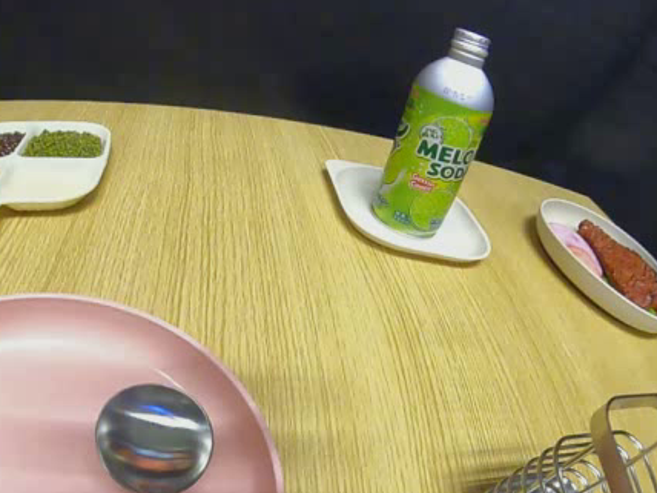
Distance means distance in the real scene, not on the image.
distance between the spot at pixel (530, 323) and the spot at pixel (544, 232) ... 0.139 meters
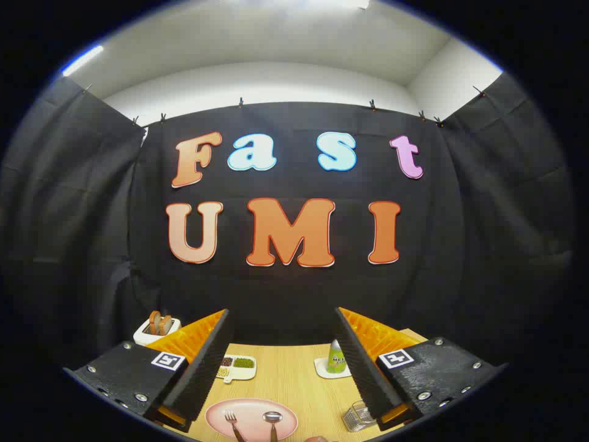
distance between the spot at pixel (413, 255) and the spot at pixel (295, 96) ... 1.110 meters
